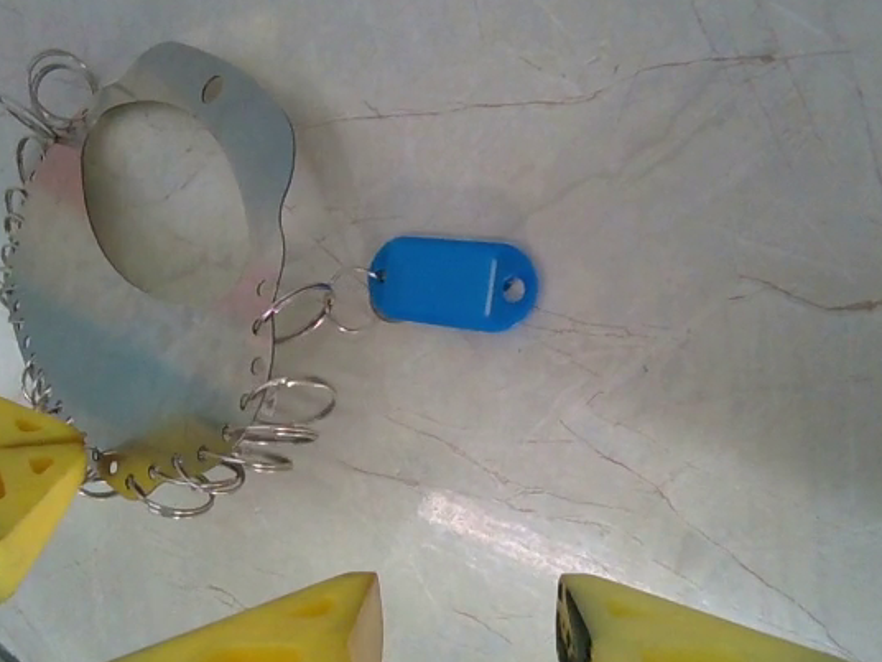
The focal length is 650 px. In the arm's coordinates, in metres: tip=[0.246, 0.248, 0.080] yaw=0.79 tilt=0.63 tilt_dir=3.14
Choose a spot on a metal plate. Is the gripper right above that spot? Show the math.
Metal plate: pixel (148, 372)
Where the gripper would land: (599, 501)
Gap right in the image ≈ -0.143 m
Gap up in the image ≈ 0.030 m
Image right, in the arm's axes = (cos(yaw), sin(yaw)) = (cos(0.79), sin(0.79)) = (0.704, 0.710)
Image up, in the arm's axes = (-sin(yaw), cos(yaw)) = (-0.710, 0.704)
Move = gap right · image right + gap up · image up = -0.143 · (0.704, 0.710) + 0.030 · (-0.710, 0.704) = (-0.122, -0.080) m
Target = tip + move = (0.246, 0.248) + (-0.122, -0.080) = (0.124, 0.168) m
Distance to move = √((-0.122)² + (-0.080)²) = 0.146 m
Lined up (within 0.02 m)? 0.146 ≥ 0.02, so no
